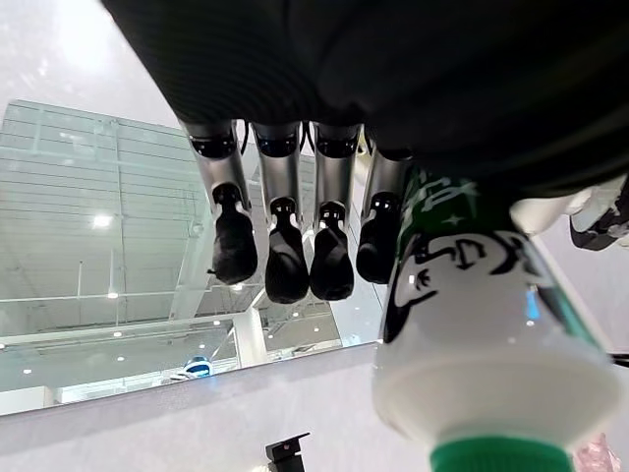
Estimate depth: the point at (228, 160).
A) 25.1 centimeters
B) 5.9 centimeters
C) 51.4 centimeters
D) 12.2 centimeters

D

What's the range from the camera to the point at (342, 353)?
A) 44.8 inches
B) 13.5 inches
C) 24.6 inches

C

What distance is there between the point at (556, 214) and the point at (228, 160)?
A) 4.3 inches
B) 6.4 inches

A

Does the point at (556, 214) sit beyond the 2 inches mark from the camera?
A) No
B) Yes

B

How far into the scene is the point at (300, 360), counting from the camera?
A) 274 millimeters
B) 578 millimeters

B

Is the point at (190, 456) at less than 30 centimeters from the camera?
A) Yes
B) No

B

